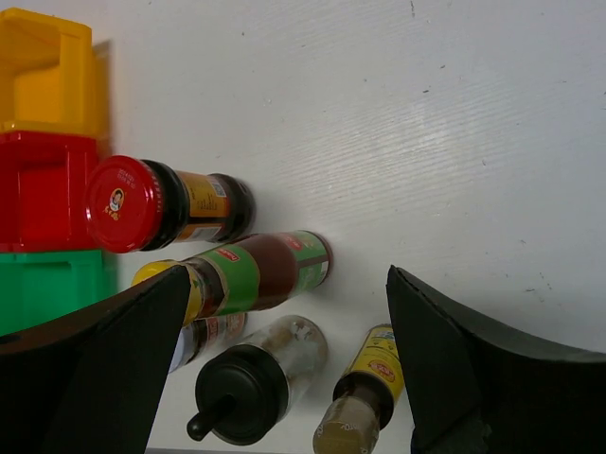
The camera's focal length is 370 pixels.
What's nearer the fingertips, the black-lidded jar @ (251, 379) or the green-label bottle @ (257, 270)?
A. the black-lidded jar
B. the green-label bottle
B

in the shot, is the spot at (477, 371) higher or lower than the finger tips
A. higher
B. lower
B

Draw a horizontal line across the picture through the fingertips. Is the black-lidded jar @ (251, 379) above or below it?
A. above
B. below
B

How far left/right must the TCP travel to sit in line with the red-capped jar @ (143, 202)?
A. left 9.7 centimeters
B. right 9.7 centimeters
A

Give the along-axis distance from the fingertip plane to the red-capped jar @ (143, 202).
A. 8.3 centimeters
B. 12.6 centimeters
A

